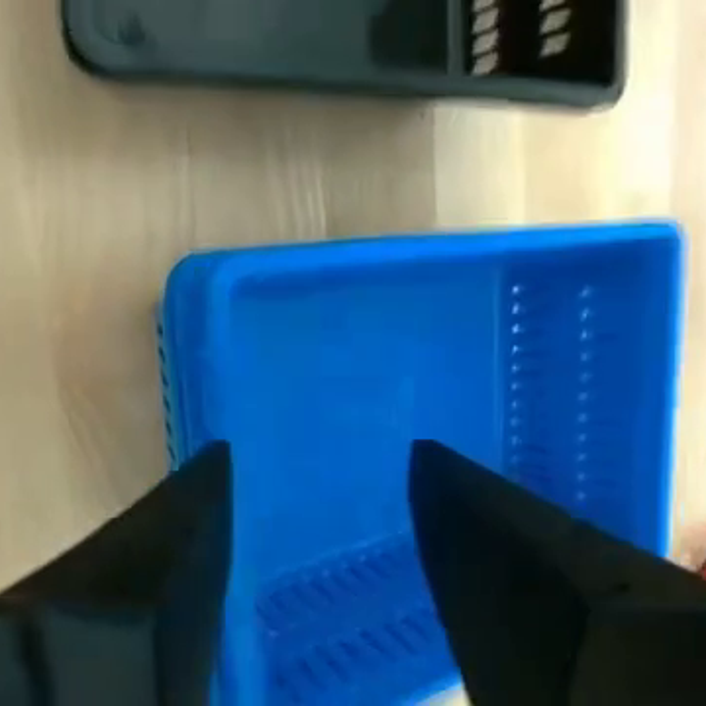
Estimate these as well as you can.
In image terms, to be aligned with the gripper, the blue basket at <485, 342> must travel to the left.
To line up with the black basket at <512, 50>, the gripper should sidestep right.
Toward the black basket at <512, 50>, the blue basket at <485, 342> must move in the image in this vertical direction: up.
